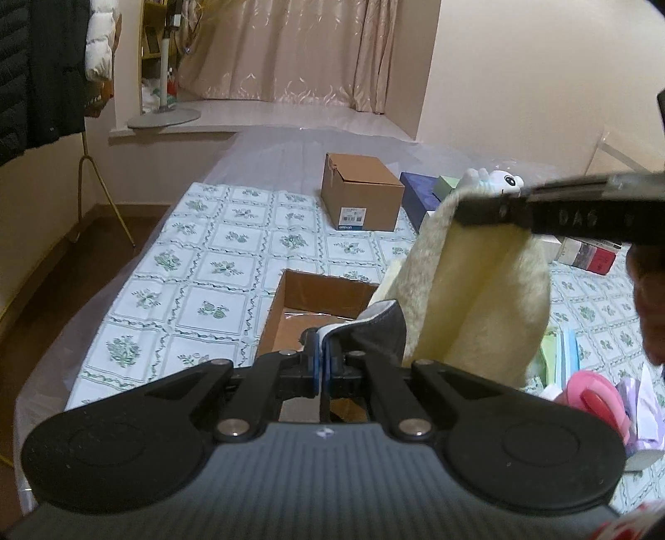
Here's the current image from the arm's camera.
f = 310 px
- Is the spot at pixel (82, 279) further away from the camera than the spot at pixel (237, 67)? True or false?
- False
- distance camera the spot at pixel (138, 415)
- Somewhere near 2.2in.
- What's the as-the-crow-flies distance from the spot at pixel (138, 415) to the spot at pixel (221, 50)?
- approx 86.3in
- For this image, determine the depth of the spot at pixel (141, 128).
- 46.4in.
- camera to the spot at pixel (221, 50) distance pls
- It's 63.0in away.
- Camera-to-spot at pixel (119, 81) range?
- I'd estimate 42.5in.
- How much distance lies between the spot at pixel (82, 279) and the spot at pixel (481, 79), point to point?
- It comes to 80.0in.
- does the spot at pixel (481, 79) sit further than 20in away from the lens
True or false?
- True
